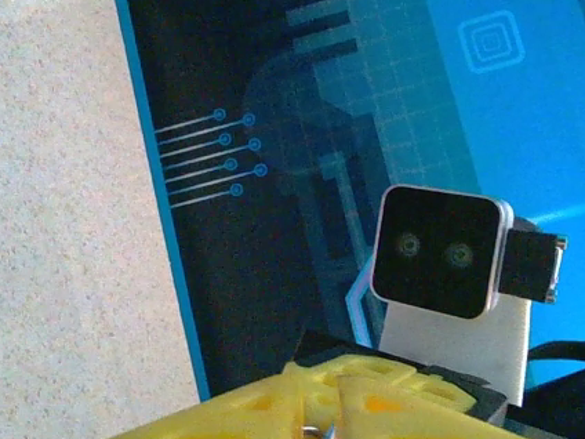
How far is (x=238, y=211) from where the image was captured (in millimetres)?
745

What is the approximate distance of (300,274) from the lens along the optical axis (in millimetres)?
725

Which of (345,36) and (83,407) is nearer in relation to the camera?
(83,407)

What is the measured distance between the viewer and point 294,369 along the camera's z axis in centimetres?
13.9

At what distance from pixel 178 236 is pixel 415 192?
1.991 ft

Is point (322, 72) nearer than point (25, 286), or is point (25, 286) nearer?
point (25, 286)

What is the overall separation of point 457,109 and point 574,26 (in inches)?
7.43

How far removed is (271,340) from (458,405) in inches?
23.71

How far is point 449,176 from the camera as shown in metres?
0.701

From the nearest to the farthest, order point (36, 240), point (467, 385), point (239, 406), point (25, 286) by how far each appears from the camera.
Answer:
point (239, 406) → point (467, 385) → point (25, 286) → point (36, 240)

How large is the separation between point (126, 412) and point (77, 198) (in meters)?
0.198

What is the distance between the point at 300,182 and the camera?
0.734 m

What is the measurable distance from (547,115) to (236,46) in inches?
17.13

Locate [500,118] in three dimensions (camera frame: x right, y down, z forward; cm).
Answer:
(27.5, -13.4, 69.5)

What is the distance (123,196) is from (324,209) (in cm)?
26.4

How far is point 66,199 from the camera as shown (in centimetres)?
48.0

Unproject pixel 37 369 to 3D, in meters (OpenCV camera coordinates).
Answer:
(-0.180, 0.106, 0.387)

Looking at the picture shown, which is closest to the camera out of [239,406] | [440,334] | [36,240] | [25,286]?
[239,406]

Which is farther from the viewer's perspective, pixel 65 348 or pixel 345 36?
pixel 345 36

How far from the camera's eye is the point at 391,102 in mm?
722

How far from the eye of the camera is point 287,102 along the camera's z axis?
746 millimetres

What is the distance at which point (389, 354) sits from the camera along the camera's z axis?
0.645 ft

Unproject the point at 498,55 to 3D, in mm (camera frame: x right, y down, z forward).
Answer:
(277, -219, 702)
